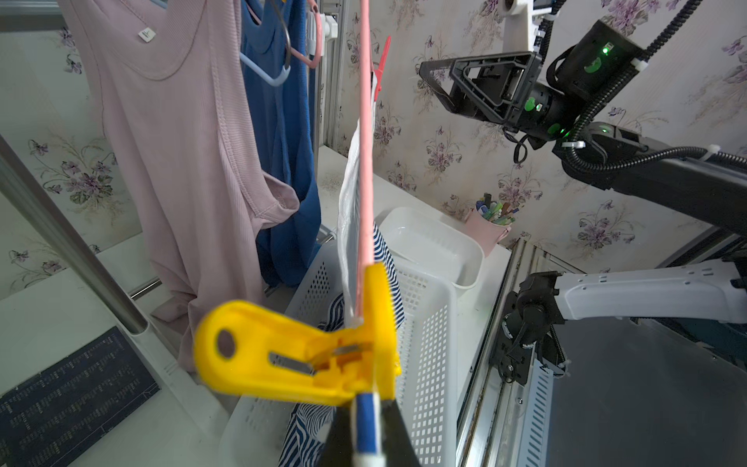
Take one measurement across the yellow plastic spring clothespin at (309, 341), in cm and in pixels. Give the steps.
Physical size: about 4.5 cm
Edges: (194, 356), (395, 330)
Apparent size = sqrt((395 - 194)^2 + (356 - 330)^2) = 203 px
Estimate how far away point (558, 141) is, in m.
0.344
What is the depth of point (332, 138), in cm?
99.6
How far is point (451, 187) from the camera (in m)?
0.840
